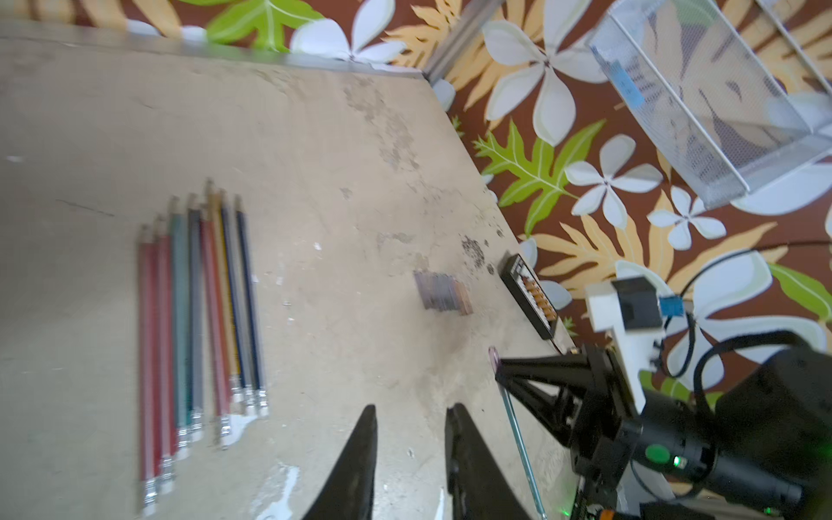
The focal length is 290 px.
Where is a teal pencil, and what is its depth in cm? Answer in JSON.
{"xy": [177, 219], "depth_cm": 24.3}
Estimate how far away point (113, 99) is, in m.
0.249
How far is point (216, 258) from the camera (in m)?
0.250
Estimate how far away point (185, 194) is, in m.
0.256
